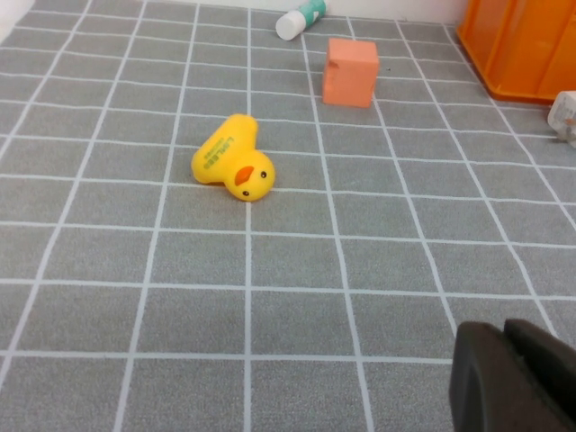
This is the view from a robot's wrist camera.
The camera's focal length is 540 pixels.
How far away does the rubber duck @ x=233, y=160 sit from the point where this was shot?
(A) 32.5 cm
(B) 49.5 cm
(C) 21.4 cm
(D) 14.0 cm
A
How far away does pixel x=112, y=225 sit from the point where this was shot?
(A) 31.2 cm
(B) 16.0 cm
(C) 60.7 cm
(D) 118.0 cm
A
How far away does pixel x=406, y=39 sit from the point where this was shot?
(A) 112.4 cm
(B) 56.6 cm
B
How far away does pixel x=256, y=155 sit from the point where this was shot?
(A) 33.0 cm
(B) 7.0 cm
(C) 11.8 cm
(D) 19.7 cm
A
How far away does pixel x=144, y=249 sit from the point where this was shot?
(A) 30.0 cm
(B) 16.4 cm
A
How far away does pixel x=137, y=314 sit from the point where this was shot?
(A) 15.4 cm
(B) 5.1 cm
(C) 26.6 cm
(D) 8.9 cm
C
